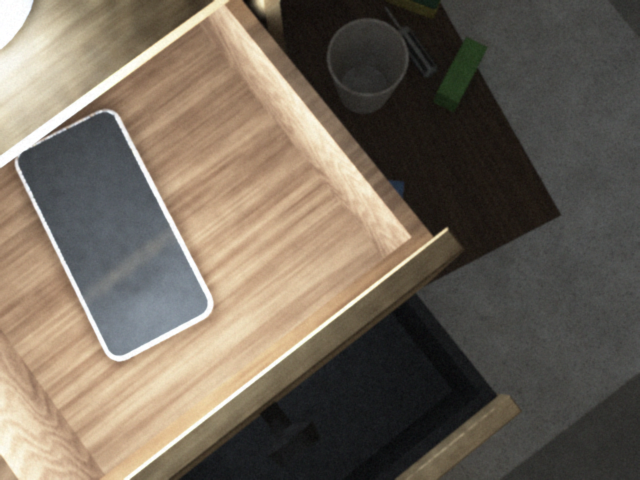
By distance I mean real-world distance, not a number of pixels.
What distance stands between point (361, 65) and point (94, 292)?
0.62 meters

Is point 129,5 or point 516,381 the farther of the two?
point 516,381

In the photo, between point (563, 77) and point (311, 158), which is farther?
point (563, 77)

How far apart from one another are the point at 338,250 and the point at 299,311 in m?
0.04

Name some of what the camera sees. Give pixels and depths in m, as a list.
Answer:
- cup [366, 63]: 1.039 m
- phone [114, 235]: 0.510 m

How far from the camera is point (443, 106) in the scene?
103.7cm

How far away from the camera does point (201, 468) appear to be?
2.142ft

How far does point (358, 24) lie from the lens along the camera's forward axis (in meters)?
0.95

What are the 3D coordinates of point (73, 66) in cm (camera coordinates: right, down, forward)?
(-10.6, -7.4, 37.0)

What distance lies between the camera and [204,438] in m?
0.36

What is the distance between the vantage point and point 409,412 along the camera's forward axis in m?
0.66

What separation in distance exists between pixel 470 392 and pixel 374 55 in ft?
1.78

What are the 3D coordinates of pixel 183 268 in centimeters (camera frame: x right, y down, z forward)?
(-8.0, 1.7, 50.7)

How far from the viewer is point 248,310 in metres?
0.51

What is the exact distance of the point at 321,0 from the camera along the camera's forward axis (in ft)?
3.40

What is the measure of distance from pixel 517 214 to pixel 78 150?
2.061 ft

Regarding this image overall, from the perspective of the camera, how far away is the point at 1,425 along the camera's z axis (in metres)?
0.41

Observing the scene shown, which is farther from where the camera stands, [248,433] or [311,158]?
[248,433]
